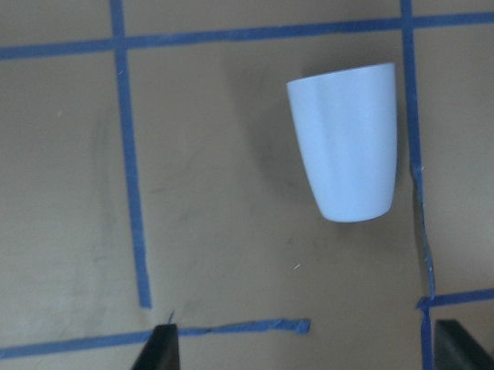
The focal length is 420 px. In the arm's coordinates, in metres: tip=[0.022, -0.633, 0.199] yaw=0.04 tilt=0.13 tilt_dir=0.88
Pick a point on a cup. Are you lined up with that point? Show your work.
Cup: pixel (344, 110)
Going straight down, the gripper lands at: (269, 247)
Offset right in the picture ≈ 0.048 m
Offset up in the picture ≈ 0.103 m
Picture right, in the arm's axes = (cos(yaw), sin(yaw)) = (cos(0.04), sin(0.04)) = (0.999, 0.040)
Picture up, in the arm's axes = (-sin(yaw), cos(yaw)) = (-0.040, 0.999)
Move = offset right × picture right + offset up × picture up = 0.048 × (0.999, 0.040) + 0.103 × (-0.040, 0.999) = (0.044, 0.105) m
New position = tip + move = (0.022, -0.633) + (0.044, 0.105) = (0.066, -0.528) m
Length of the move = √(0.044² + 0.105²) = 0.114 m
Lined up (within 0.02 m)? 0.114 ≥ 0.02, so no
